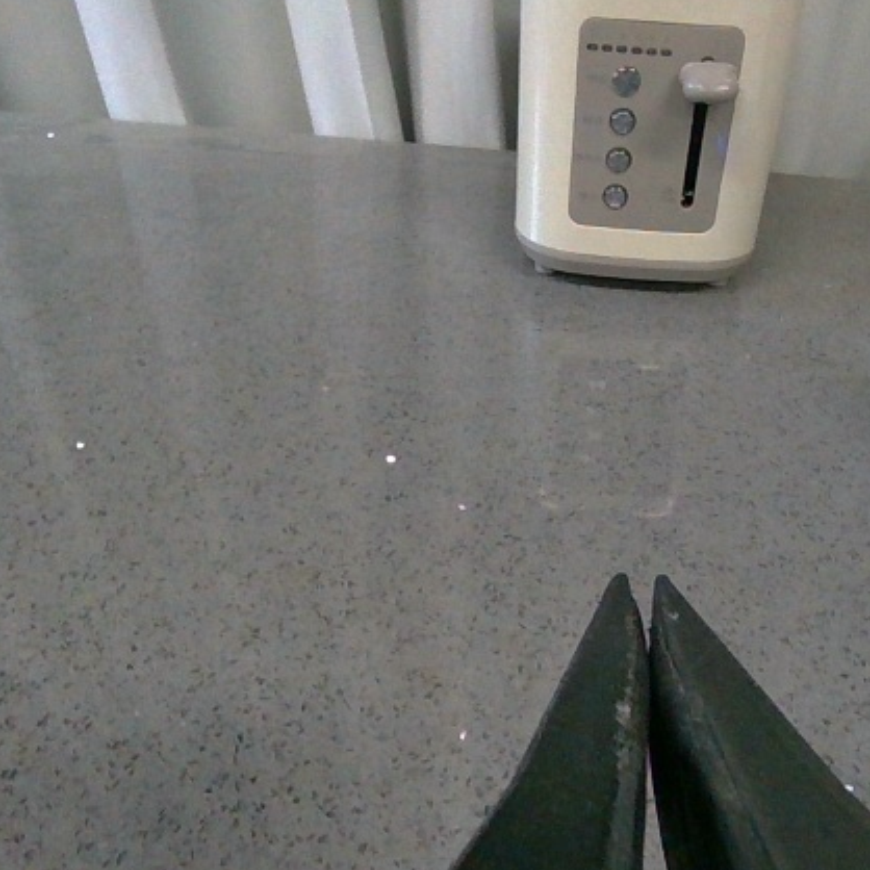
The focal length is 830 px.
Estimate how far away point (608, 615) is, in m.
0.091
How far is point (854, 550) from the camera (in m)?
0.336
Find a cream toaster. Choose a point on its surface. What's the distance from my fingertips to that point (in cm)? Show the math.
Where the fingertips would meet: pixel (623, 605), depth ≈ 10.2 cm
Cream toaster: pixel (656, 23), depth ≈ 42.5 cm
Forward = object depth − fingertip depth = 42.5 − 10.2 = 32.3 cm
Right of the fingertips ≈ 4.6 cm
Down from the fingertips ≈ -23.0 cm
Distance = √(forward² + right² + down²) = √(32.3² + 4.6² + (-23.0)²) = 39.9 cm
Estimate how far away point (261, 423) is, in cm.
39.6
